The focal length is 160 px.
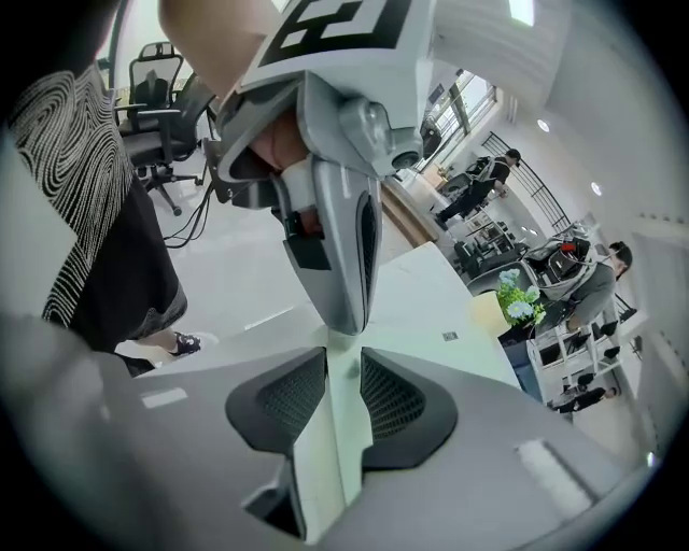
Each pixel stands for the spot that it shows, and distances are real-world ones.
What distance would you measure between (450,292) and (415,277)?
137mm

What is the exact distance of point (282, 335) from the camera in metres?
0.149

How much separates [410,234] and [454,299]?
196.6cm

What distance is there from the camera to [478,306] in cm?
35.8

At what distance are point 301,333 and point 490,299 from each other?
457 millimetres

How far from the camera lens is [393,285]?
266mm

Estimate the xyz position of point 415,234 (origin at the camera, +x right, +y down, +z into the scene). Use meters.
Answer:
(0.986, -0.495, 2.186)

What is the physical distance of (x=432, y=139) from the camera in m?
2.817

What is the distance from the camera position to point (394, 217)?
2213 millimetres

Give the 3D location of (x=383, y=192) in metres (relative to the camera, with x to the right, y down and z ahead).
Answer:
(0.617, -1.242, 2.456)

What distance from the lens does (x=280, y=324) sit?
15.5 centimetres

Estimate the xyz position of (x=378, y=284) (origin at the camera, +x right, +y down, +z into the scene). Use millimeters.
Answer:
(51, 25, 251)

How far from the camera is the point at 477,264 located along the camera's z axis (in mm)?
1794

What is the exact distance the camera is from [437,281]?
35.7cm

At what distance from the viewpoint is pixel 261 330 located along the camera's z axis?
0.144 meters
